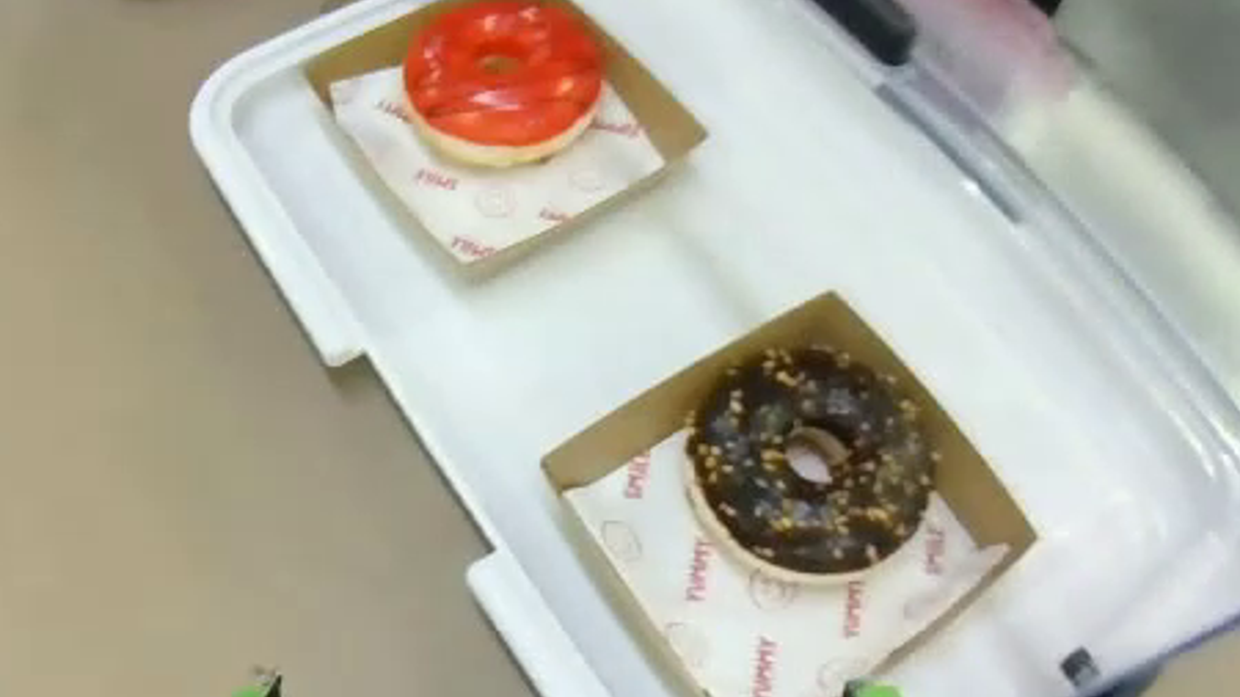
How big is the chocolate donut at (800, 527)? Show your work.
Actual size ≈ 9.0 cm
Opposite edges: (699, 408), (918, 518)
Apparent size = √((918 − 699)² + (518 − 408)²) = 245 px
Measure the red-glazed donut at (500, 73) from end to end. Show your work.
Actual size ≈ 8.8 cm
Opposite edges: (406, 82), (602, 82)
Apparent size = 602 − 406 = 196 px
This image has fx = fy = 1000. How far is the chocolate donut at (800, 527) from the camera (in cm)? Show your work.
Depth = focal length × actual size ÷ apparent size = 1000 × 9.0 ÷ 245 = 36.7 cm
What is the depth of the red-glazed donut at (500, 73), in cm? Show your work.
Depth = focal length × actual size ÷ apparent size = 1000 × 8.8 ÷ 196 = 44.9 cm
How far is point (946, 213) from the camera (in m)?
0.442
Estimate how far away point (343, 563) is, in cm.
37.0
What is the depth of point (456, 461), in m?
0.380
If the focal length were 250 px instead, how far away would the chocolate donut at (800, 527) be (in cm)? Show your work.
Depth = focal length × actual size ÷ apparent size = 250 × 9.0 ÷ 245 = 9.2 cm
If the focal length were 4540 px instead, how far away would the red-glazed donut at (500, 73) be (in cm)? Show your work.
Depth = focal length × actual size ÷ apparent size = 4540 × 8.8 ÷ 196 = 203.8 cm
